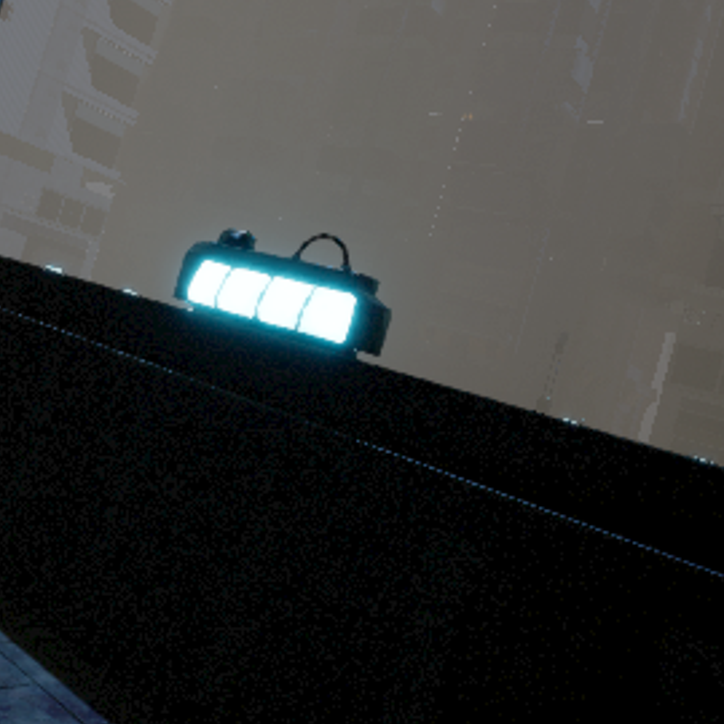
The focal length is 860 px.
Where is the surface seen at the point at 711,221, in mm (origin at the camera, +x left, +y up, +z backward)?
(-22146, 9889, -62473)

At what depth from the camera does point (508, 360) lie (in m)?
63.8

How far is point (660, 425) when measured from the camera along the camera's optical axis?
5936cm

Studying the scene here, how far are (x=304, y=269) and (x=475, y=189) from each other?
61245 mm

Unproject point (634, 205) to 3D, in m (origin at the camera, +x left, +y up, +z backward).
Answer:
(-18.01, 11.40, -64.19)

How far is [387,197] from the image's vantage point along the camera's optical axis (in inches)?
2732

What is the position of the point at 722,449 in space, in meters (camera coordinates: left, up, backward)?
(-20.22, -4.48, -57.66)

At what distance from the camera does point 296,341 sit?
451cm

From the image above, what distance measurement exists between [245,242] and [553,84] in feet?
202

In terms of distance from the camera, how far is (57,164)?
69448mm

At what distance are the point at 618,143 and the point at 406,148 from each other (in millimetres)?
15259

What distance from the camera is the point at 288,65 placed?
7687cm

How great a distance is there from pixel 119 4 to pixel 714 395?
55.1 meters

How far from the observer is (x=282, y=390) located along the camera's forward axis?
14.8 feet

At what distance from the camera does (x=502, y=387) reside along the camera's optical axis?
6374cm

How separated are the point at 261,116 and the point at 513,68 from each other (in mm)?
22463

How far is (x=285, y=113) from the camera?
74.0 metres
